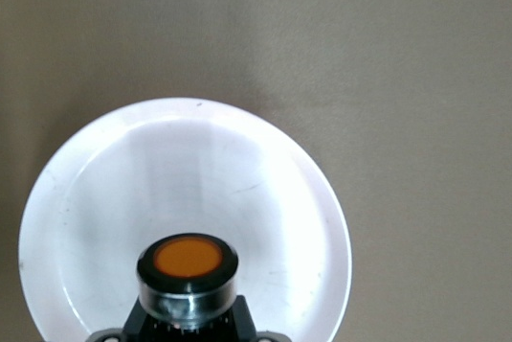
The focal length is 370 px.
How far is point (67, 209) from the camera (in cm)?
21.8
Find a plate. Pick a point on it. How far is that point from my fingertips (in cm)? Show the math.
Where the fingertips would meet: at (196, 316), depth ≈ 16.4 cm
Plate: at (162, 168), depth ≈ 21.4 cm
Forward = object depth - fingertip depth = 21.4 - 16.4 = 5.0 cm
Right of the fingertips ≈ -2.3 cm
Down from the fingertips ≈ -6.8 cm
Distance = √(forward² + right² + down²) = √(5.0² + (-2.3)² + (-6.8)²) = 8.7 cm
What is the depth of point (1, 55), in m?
0.213
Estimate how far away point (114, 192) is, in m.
0.216
